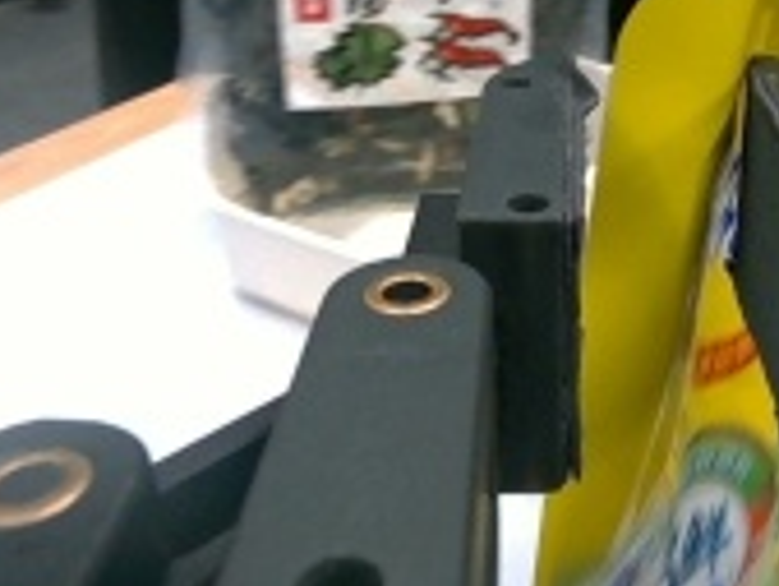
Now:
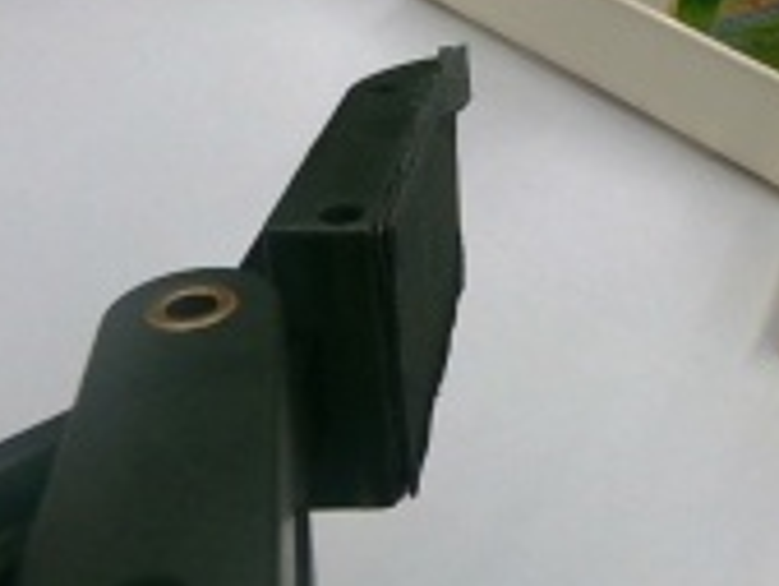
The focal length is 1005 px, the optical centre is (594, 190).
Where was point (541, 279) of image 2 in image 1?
hidden
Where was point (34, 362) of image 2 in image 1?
out of view
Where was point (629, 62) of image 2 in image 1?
hidden
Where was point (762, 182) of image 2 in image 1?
hidden
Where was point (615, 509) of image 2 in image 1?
out of view
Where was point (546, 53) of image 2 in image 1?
hidden
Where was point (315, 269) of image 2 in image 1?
on the gripper
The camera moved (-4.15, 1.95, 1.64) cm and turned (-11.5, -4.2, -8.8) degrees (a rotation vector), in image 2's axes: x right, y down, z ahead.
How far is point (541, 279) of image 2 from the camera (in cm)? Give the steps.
Same point in image 1: hidden, so can't triangulate
Depth ~ 31.5 cm
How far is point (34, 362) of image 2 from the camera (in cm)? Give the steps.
Same point in image 1: out of view, so can't triangulate
Depth ~ 25.8 cm
